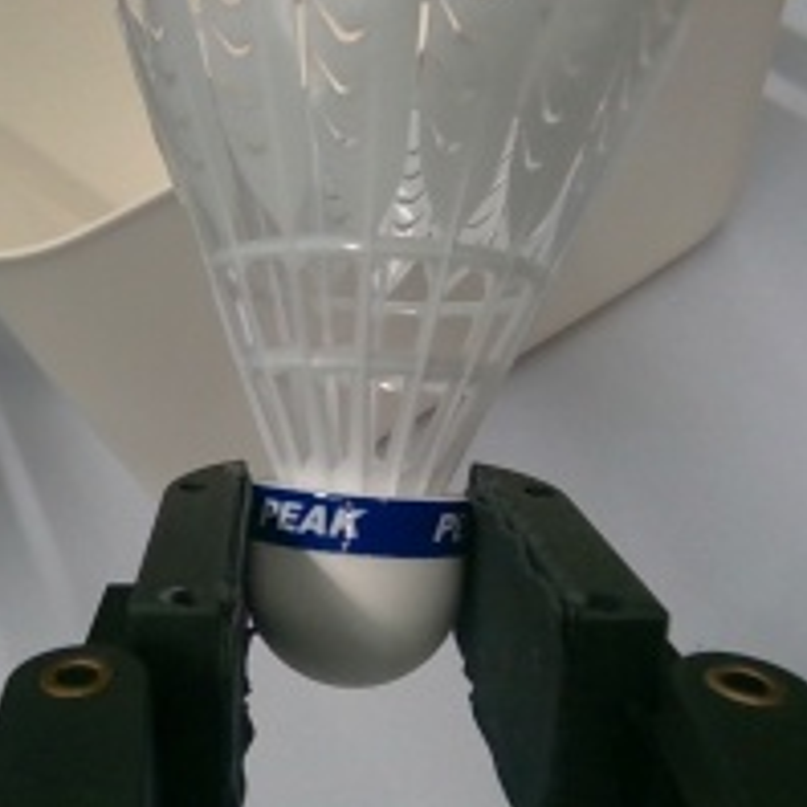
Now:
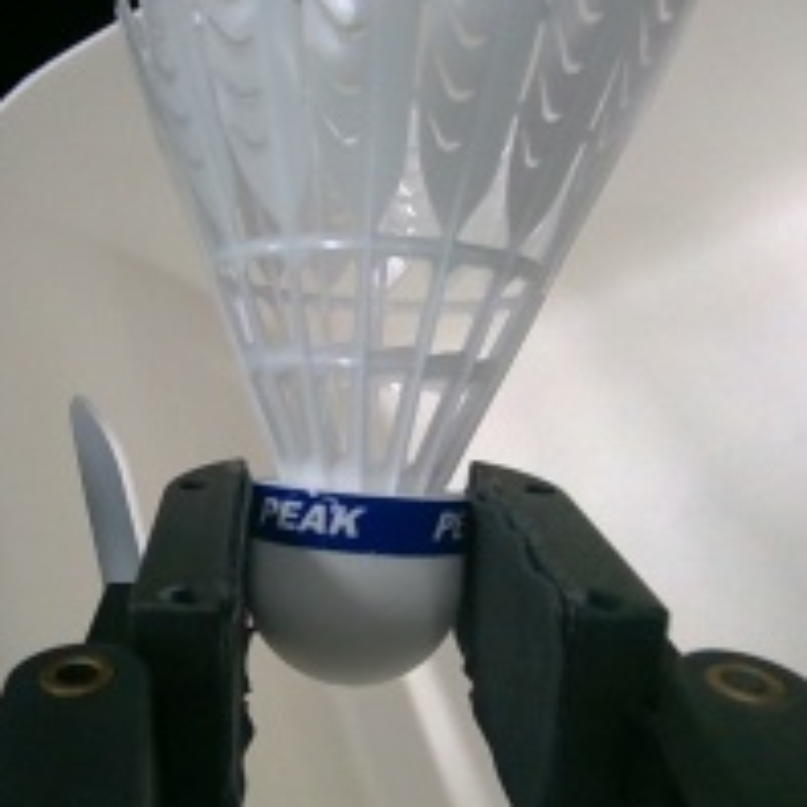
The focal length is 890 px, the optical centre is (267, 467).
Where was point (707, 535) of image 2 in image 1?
hidden
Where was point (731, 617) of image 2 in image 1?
hidden
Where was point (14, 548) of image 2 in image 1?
out of view
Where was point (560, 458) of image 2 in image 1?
hidden
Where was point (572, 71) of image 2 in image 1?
moved
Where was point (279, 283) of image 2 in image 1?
moved
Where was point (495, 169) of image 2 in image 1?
moved
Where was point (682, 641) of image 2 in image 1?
hidden
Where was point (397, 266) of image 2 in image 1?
moved
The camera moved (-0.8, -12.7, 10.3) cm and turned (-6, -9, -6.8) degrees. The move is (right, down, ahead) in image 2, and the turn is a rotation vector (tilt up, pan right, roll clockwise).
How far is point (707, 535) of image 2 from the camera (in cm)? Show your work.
Same point in image 1: hidden, so can't triangulate
Depth ≈ 23.7 cm
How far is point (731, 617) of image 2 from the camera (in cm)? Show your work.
Same point in image 1: hidden, so can't triangulate
Depth ≈ 22.5 cm
